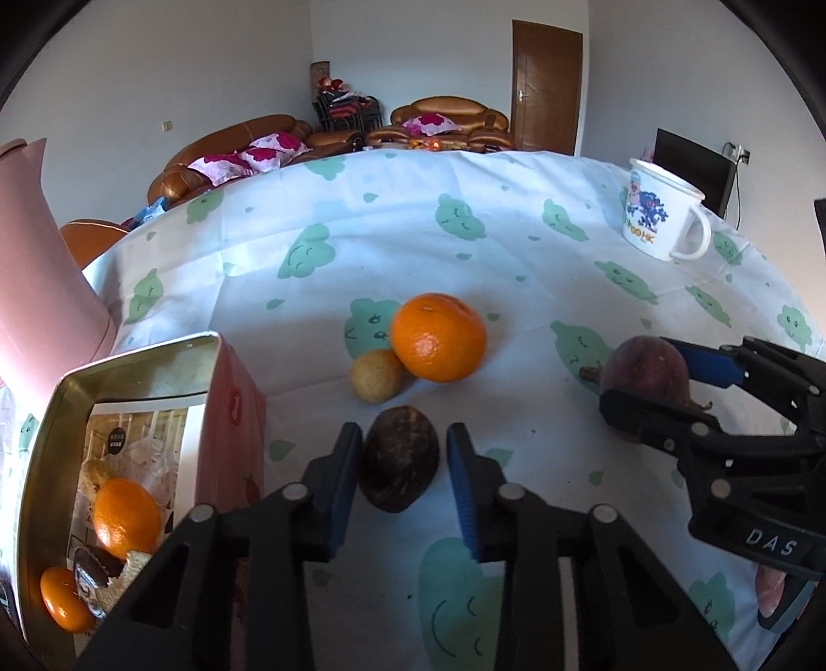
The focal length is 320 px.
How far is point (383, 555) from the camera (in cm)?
10.4
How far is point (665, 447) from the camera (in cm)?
8.0
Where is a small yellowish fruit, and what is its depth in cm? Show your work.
Pixel: (377, 382)
Edge pixels: (354, 392), (399, 360)
Span in the image = sqrt((399 - 354)**2 + (392 - 360)**2) = 55 px
Actual span ~ 2.5 cm
Distance = focal length * actual span / span in the image = 320 * 2.5 / 55 = 14.5 cm
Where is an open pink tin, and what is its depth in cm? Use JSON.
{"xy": [227, 413], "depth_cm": 10.9}
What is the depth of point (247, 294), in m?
0.22
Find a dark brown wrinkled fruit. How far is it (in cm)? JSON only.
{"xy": [400, 467], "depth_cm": 10.0}
